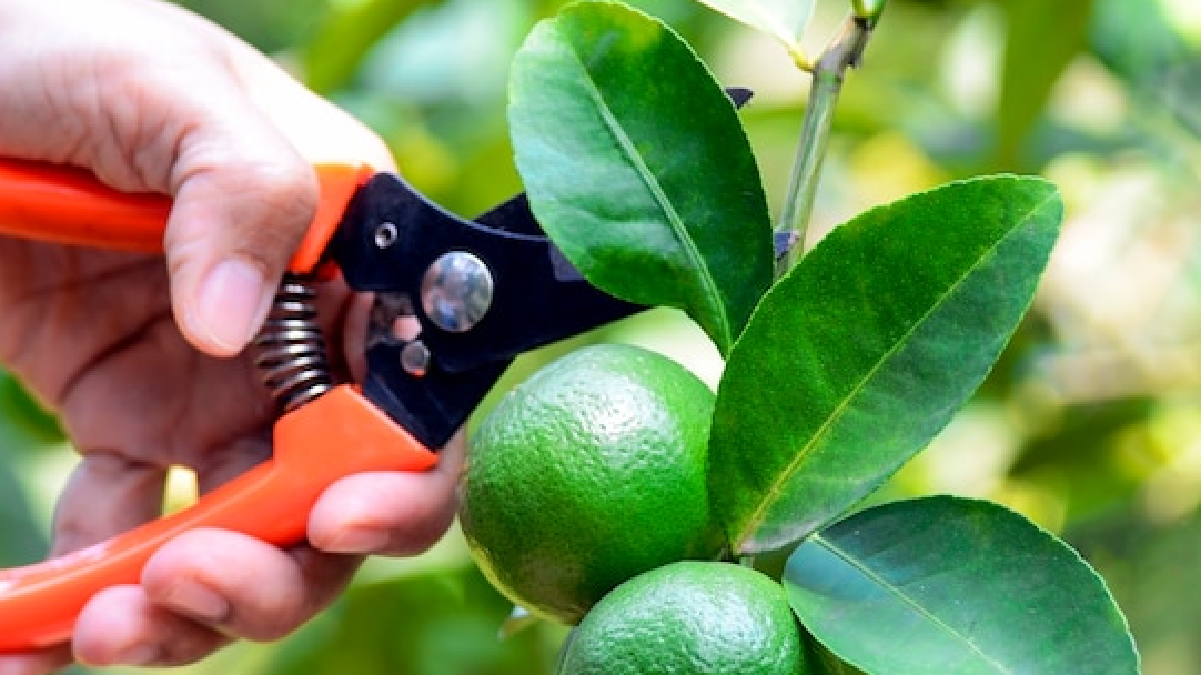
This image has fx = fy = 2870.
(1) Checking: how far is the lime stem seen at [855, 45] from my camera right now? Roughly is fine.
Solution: Roughly 0.50 m.
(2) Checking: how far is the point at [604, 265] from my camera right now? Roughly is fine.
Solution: Roughly 0.49 m.
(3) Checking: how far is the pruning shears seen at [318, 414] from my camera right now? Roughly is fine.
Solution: Roughly 0.60 m.
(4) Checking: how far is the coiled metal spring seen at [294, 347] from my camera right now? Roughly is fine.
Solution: Roughly 0.62 m.
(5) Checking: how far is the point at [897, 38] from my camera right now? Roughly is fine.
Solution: Roughly 0.83 m.
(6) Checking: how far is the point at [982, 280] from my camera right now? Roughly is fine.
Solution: Roughly 0.46 m.
